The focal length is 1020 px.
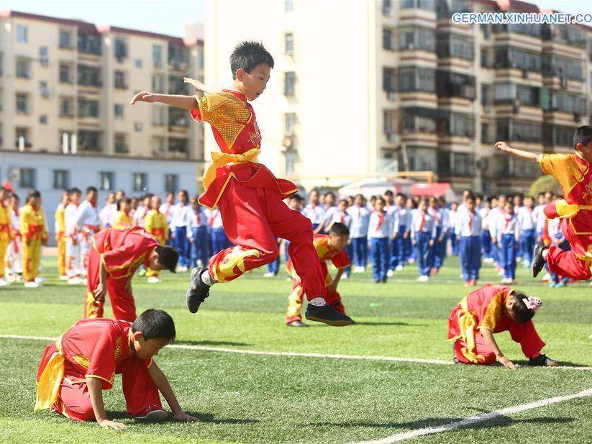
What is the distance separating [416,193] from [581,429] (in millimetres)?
42396

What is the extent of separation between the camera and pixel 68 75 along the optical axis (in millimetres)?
71899

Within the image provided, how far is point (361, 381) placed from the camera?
9199mm

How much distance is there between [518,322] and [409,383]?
1.46 m

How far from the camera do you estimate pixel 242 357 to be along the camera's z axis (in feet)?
35.3

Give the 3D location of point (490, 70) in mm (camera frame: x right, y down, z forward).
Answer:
(13240, -10309, 69273)

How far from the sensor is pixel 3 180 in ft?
164

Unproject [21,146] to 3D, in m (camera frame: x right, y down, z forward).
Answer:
(-18.19, -5.01, 67.51)

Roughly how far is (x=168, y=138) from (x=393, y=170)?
24.3 meters

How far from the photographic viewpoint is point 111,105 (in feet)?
241

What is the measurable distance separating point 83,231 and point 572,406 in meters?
17.7

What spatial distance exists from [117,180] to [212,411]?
154 feet

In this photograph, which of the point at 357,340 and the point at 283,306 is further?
the point at 283,306

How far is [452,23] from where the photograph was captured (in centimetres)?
6481

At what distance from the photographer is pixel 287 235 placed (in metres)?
7.88

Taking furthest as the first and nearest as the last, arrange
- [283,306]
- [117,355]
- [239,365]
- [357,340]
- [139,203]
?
[139,203]
[283,306]
[357,340]
[239,365]
[117,355]

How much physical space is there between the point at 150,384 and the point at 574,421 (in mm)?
3073

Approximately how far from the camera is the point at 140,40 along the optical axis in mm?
74991

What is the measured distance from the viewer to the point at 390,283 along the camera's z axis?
24.0 meters

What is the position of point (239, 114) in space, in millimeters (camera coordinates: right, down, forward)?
(-431, -829, 7822)

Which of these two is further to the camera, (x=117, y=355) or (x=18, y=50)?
(x=18, y=50)

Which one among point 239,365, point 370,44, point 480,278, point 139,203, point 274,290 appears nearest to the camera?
point 239,365

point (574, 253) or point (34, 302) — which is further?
point (34, 302)
